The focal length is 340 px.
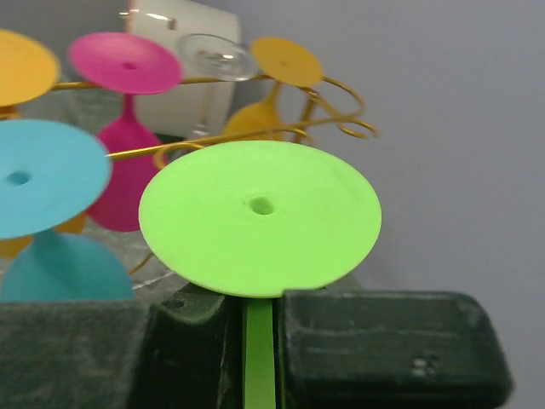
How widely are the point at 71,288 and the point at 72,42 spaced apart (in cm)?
69.7

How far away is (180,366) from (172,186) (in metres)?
0.082

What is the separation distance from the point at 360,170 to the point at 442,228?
15.5 cm

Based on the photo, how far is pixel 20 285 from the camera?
187 millimetres

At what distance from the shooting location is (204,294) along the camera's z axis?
3.27 inches

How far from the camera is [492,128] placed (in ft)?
1.229

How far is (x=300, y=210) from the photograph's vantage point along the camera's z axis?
107 mm

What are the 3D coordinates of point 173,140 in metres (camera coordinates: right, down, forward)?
(-0.219, -0.128, 0.691)

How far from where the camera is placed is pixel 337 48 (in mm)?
513

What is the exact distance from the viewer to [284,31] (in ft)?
1.937

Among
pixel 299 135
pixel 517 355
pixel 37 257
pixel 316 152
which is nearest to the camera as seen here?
pixel 316 152

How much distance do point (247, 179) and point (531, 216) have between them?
0.383 m

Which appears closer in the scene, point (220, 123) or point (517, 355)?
point (517, 355)

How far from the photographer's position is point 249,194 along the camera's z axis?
0.110m

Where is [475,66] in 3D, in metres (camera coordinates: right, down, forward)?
(0.221, -0.152, 0.372)

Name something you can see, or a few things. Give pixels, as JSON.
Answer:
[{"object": "green wine glass", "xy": [260, 217]}]

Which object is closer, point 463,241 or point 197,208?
point 197,208

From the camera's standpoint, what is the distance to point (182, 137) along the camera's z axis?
0.639 metres
